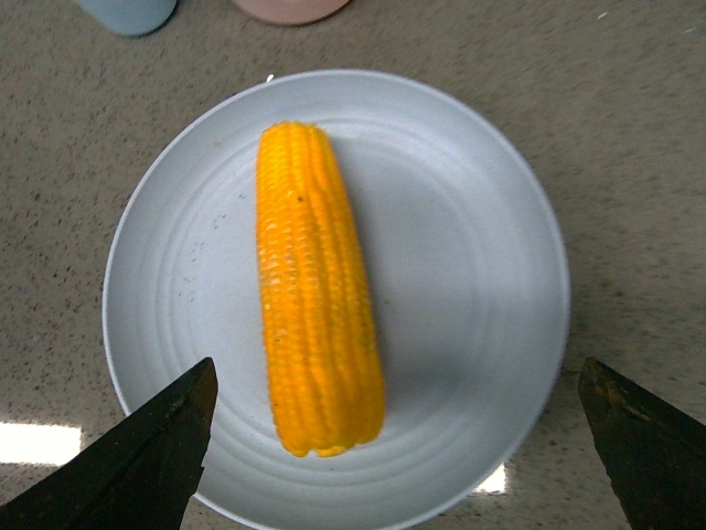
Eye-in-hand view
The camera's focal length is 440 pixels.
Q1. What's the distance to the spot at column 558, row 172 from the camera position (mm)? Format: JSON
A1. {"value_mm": 235}

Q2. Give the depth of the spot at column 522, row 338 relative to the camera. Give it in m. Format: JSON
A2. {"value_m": 0.205}

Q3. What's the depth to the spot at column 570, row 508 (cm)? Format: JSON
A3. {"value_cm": 20.3}

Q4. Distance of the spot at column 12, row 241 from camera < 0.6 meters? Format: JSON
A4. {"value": true}

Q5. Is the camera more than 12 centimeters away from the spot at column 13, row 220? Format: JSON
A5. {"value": true}

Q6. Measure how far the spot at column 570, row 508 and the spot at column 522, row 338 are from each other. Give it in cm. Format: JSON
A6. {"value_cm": 8.2}

